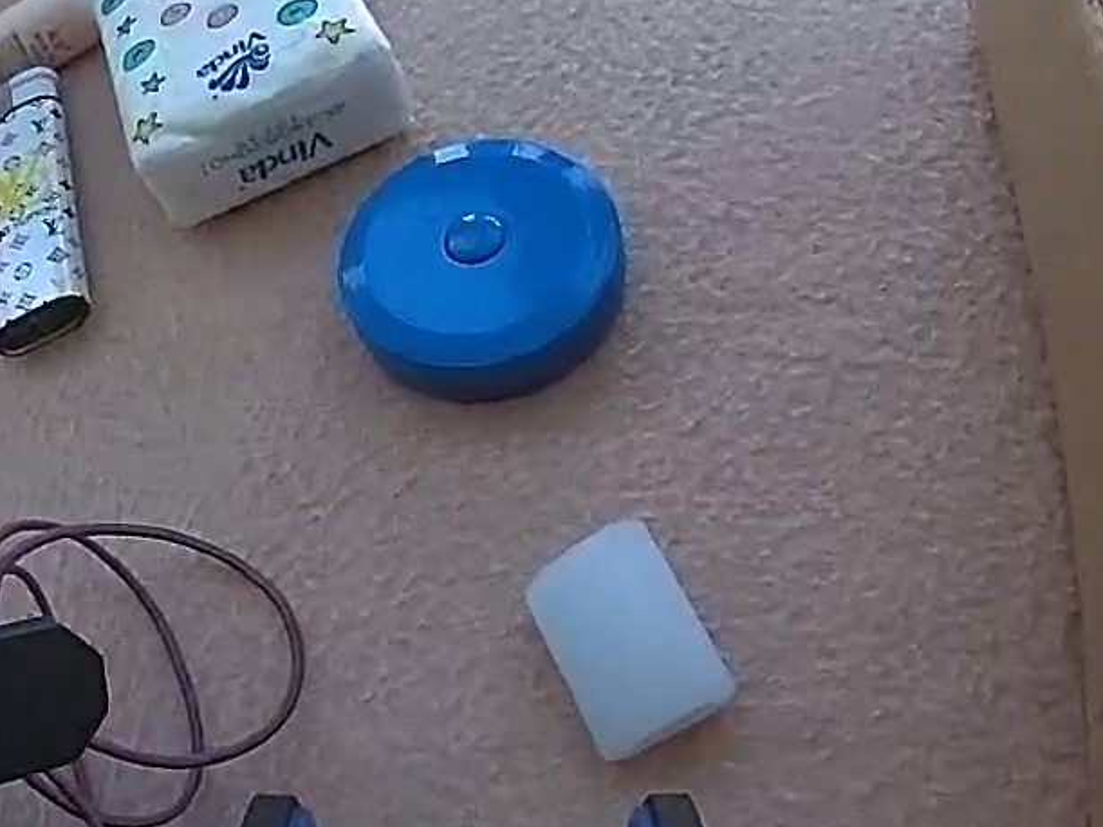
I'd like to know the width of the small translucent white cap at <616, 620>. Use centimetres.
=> 2.1 cm
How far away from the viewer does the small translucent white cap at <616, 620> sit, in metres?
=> 0.159 m
